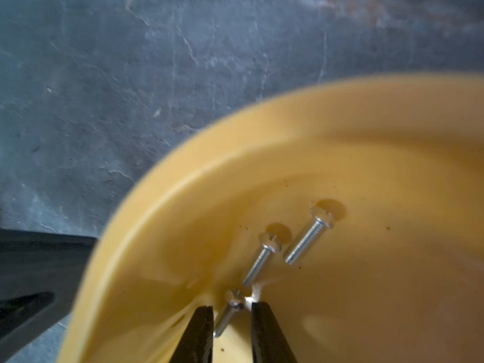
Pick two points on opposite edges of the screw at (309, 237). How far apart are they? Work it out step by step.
Real span ≈ 2.3 cm
Edge pixels: (294, 263), (326, 210)
Span in pixels = sqrt((326 - 294)^2 + (263 - 210)^2) = 62 px
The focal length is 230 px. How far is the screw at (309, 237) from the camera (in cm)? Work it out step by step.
Distance from the camera = focal length * real span / span in pixels = 230 * 2.3 / 62 = 8.5 cm
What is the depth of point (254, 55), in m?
0.095
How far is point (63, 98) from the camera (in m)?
0.134
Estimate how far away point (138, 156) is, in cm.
11.8
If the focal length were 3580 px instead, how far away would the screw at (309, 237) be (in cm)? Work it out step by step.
Distance from the camera = focal length * real span / span in pixels = 3580 * 2.3 / 62 = 132.8 cm
